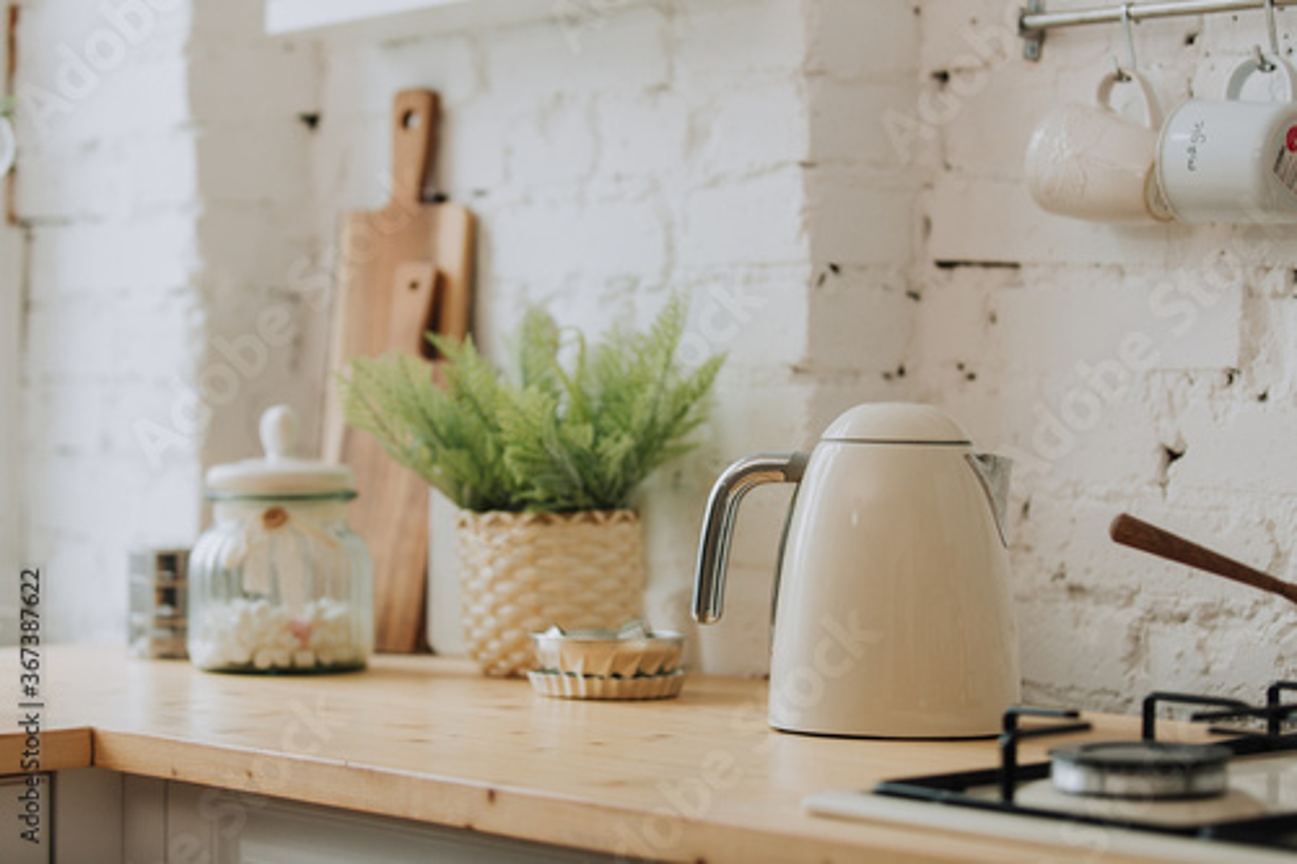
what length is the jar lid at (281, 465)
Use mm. My estimate is 116 mm.
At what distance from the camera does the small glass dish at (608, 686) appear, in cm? Looks like 214 cm.
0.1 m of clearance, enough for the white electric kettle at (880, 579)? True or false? False.
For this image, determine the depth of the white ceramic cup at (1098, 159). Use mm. Depth: 2082 mm.
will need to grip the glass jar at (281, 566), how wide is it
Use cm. 15 cm wide.
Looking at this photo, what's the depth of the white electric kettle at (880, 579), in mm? 1944 mm or so.
